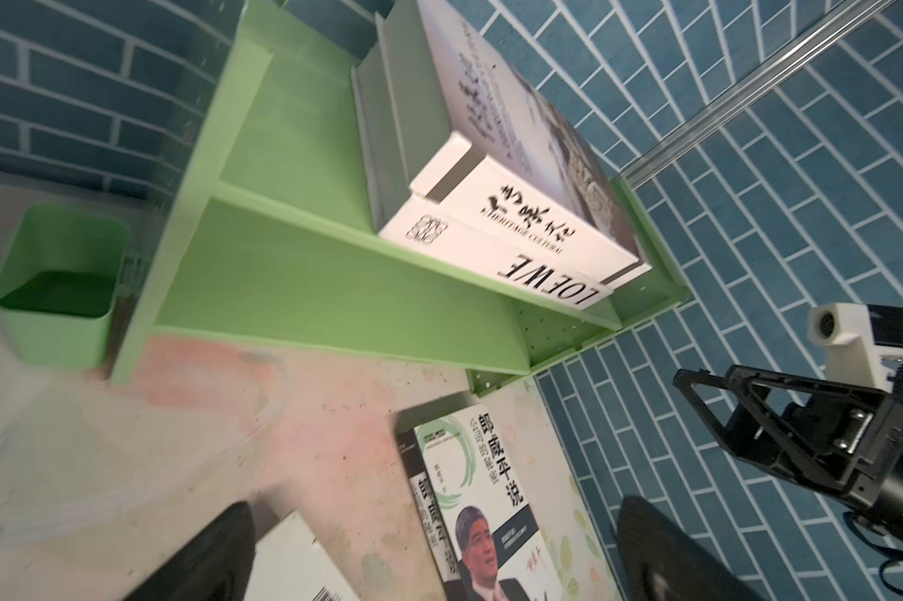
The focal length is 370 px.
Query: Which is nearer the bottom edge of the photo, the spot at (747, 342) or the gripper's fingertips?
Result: the gripper's fingertips
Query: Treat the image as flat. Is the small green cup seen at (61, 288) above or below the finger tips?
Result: above
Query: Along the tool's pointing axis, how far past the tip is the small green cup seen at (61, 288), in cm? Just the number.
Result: 24.8
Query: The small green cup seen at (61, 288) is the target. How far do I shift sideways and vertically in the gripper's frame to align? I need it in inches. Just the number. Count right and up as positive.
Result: -13.1, -2.1
